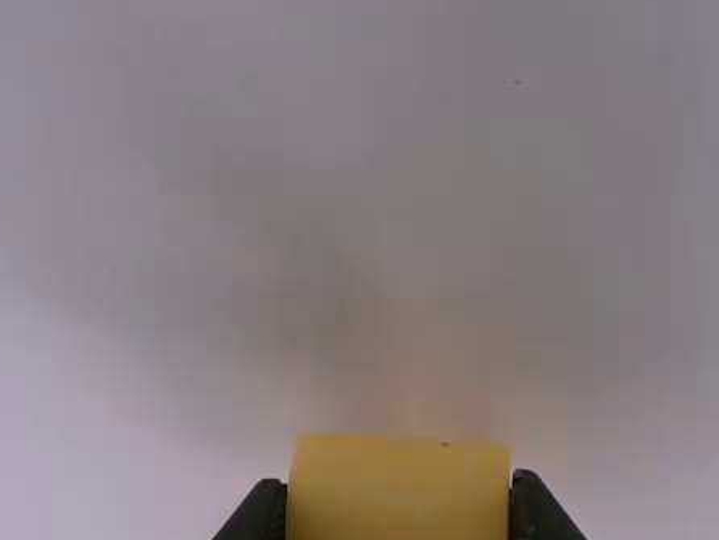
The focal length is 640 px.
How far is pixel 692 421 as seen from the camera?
0.11 metres

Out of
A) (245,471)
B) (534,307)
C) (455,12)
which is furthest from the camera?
(245,471)

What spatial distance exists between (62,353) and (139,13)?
73mm

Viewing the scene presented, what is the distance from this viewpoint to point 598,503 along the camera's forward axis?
0.13 m

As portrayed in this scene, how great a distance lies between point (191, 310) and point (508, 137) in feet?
0.21

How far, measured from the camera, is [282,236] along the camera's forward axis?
10.5cm

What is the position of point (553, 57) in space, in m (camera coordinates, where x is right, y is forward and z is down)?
(0.026, 0.082, -0.028)

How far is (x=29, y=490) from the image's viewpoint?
161 millimetres

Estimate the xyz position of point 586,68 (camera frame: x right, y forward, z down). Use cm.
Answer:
(3.0, 8.2, -2.7)

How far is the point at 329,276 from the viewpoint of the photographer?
10.8cm

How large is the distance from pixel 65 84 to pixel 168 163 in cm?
1.9

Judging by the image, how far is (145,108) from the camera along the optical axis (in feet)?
0.32

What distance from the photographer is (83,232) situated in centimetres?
11.3

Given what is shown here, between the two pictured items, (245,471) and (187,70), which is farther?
(245,471)

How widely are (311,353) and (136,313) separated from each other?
3.4cm

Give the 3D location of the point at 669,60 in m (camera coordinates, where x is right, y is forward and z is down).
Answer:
(0.040, 0.080, -0.027)

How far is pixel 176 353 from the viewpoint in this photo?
0.12 meters

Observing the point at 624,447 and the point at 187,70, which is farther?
the point at 624,447

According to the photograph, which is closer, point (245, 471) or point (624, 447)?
point (624, 447)

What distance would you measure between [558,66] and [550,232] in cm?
2.5

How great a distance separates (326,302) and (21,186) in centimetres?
5.5

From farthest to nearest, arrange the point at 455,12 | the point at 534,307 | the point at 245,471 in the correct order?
the point at 245,471, the point at 534,307, the point at 455,12

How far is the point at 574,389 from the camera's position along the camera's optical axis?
0.368 ft
